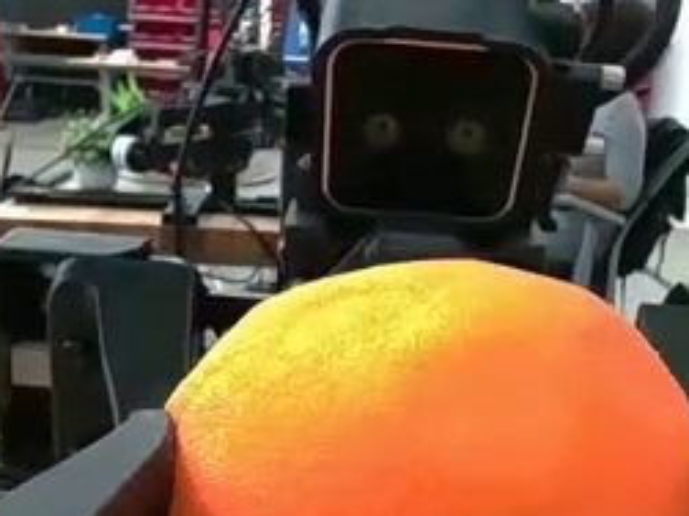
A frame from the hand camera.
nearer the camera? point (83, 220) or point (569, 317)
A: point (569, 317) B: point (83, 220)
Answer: A
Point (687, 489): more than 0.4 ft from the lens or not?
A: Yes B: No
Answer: B
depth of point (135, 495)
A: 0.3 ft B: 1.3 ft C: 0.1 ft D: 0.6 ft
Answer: A
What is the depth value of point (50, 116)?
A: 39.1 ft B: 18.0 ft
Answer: B
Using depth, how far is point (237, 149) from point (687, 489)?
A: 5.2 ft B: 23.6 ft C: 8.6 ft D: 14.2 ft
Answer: A
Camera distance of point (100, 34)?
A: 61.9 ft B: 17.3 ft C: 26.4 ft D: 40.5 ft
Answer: B
